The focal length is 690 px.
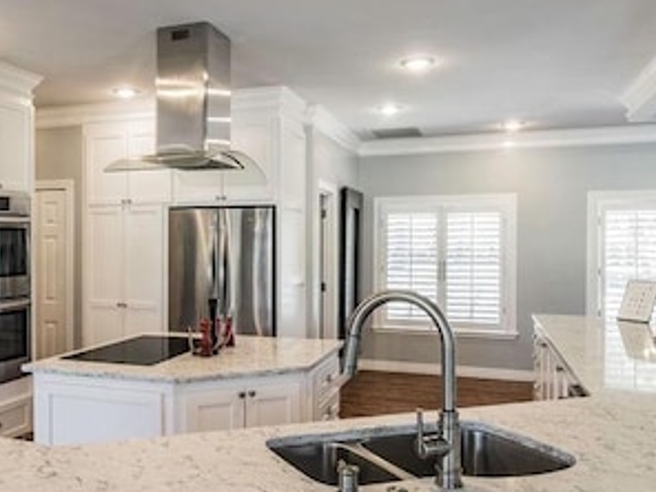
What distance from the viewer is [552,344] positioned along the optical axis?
3.76 metres

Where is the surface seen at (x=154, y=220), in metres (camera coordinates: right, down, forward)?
(-1.26, -0.18, 4.79)

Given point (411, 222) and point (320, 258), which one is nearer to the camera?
point (320, 258)

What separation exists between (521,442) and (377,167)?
576 cm

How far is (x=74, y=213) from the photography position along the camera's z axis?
16.3ft

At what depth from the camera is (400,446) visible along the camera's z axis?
183 centimetres

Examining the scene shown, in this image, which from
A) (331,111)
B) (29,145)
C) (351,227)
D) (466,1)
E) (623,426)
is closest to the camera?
(623,426)

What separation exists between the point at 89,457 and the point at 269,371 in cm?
145

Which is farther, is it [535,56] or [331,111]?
[331,111]

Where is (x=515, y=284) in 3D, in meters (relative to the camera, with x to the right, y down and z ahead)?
(1.77, 0.39, 7.23)

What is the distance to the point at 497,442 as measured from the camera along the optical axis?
6.33 ft

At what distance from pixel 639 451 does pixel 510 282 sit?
5.53 metres

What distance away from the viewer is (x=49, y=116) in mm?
5020

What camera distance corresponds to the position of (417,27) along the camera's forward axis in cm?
358

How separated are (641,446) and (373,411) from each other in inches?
156

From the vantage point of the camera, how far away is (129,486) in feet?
4.20

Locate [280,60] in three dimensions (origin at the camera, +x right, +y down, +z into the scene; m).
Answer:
(-0.30, -1.07, 4.03)

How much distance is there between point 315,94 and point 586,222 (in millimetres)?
3409

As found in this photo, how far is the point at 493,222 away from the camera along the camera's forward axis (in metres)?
7.27

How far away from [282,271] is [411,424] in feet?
9.62

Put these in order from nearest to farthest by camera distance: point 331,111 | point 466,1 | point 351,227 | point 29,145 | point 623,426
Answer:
point 623,426
point 466,1
point 29,145
point 331,111
point 351,227

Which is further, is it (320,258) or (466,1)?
(320,258)

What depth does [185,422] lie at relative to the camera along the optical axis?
2639 mm
